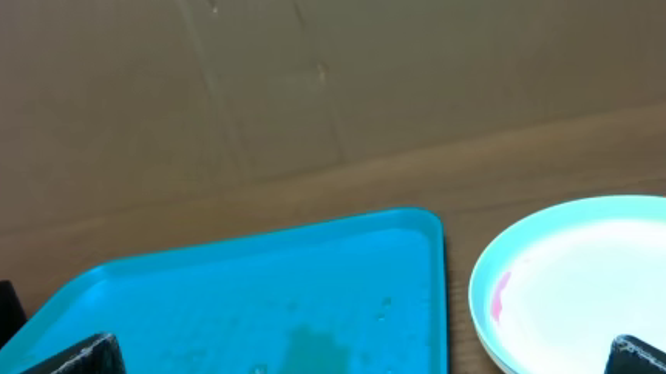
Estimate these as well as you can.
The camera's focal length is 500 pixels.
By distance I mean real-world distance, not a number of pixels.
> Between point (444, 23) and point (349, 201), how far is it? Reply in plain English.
approx 22.6 cm
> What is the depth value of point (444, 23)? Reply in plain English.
55.4 cm.
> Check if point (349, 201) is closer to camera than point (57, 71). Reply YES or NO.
YES
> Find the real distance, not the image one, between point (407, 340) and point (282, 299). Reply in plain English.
They're about 13.2 cm apart.
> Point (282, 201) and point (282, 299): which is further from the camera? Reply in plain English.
Point (282, 201) is further.
